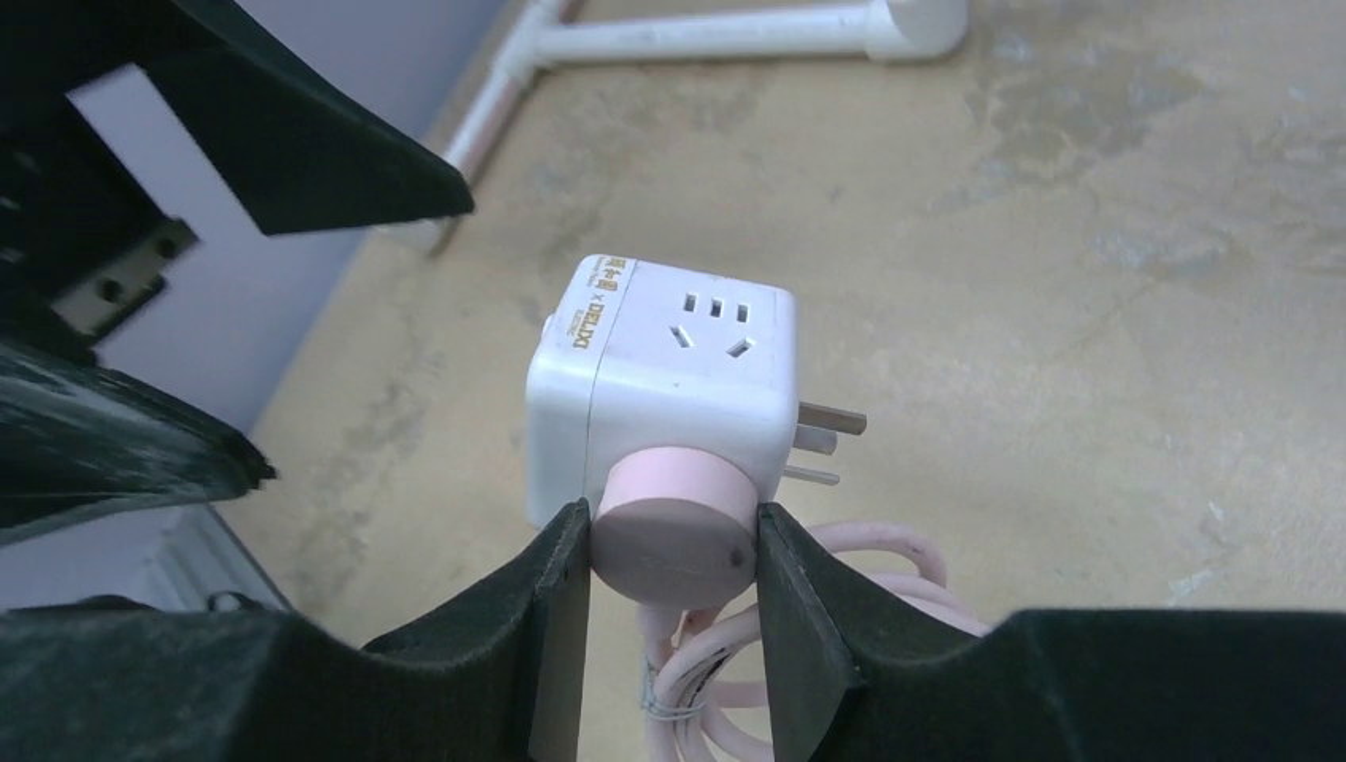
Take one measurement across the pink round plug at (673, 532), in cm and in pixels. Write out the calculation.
Actual size: about 3.5 cm
Edge pixels: (670, 609), (677, 448)
Size in the image = sqrt((677 - 670)^2 + (609 - 448)^2) = 161 px
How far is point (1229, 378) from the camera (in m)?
0.237
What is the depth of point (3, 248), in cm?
16.0
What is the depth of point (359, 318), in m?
0.593
